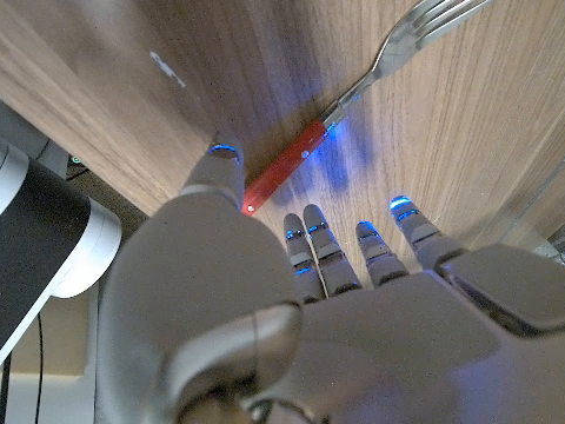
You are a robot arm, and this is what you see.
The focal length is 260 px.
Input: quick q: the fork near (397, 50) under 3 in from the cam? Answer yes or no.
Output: No
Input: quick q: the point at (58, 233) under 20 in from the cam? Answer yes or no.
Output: Yes
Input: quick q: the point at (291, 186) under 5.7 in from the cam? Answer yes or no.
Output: No
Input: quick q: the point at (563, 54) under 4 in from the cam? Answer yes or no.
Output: No
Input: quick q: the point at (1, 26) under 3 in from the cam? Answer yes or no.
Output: No
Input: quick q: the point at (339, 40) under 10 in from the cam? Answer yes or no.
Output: Yes
